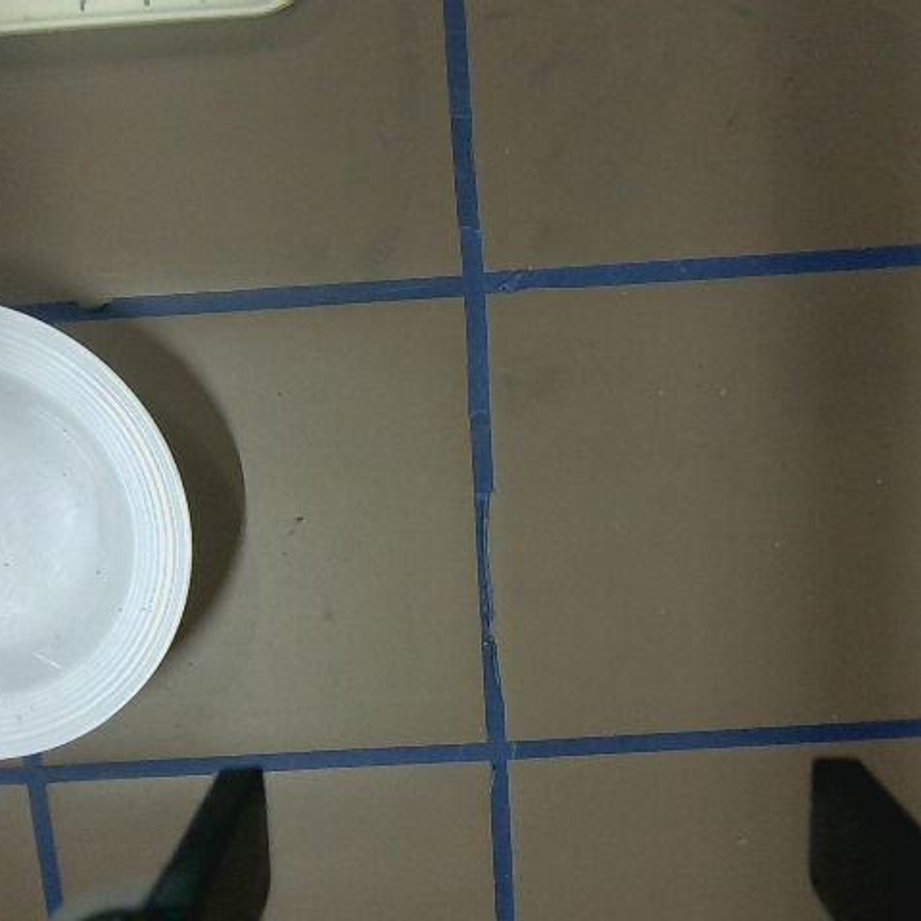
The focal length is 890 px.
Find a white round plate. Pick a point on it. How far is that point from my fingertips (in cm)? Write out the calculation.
Where the fingertips would meet: pixel (531, 781), depth ≈ 16.0 cm
White round plate: pixel (22, 517), depth ≈ 44.4 cm
Ahead = object depth − fingertip depth = 44.4 − 16.0 = 28.4 cm
Right of the fingertips ≈ -23.3 cm
Down from the fingertips ≈ -3.0 cm
Distance = √(ahead² + right² + down²) = √(28.4² + (-23.3)² + (-3.0)²) = 36.9 cm
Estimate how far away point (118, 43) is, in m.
0.413
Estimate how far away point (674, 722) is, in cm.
46.4
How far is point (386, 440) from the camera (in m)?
0.442
